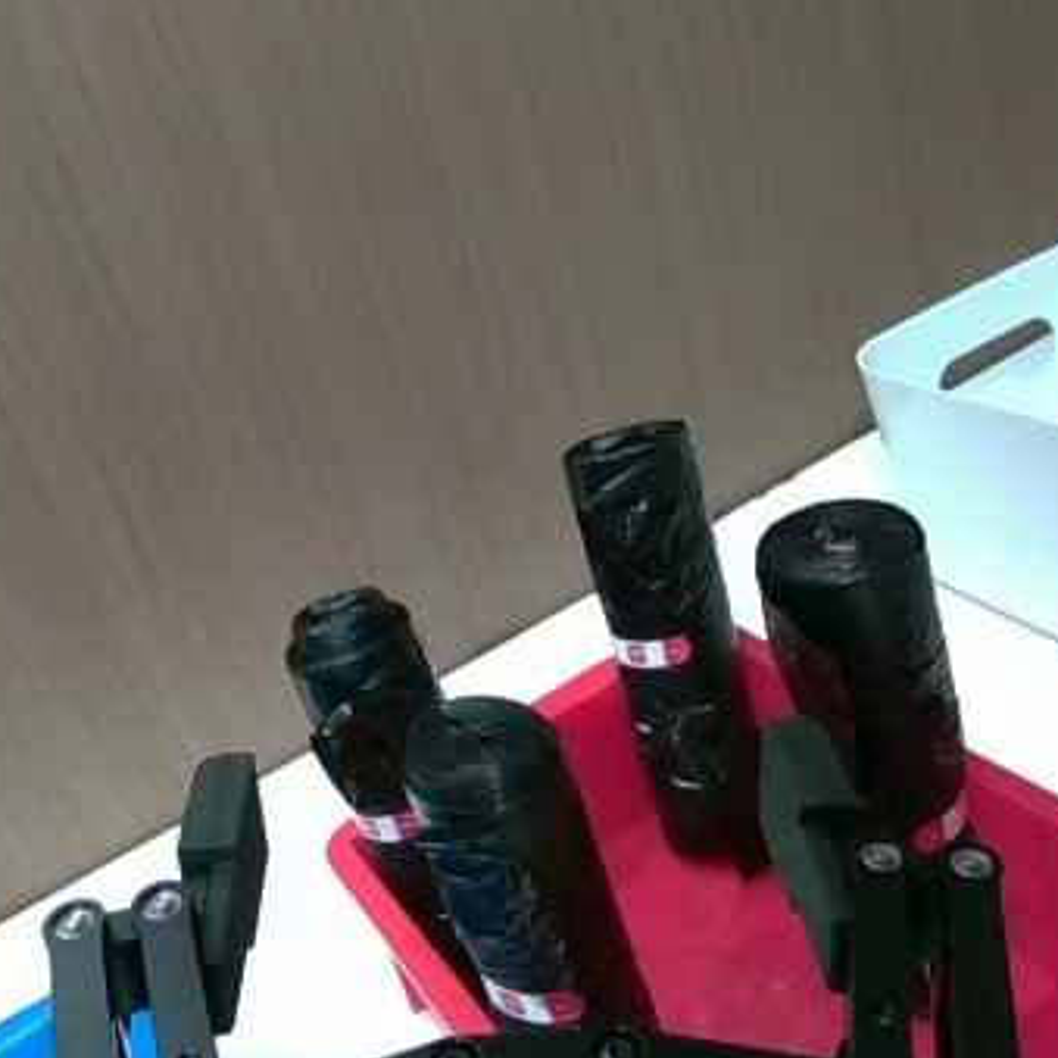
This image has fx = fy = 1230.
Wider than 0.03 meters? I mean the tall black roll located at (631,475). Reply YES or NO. YES.
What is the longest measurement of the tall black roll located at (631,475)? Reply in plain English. Roughly 0.162 meters at its longest.
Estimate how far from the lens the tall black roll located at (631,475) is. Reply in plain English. 0.425 meters.
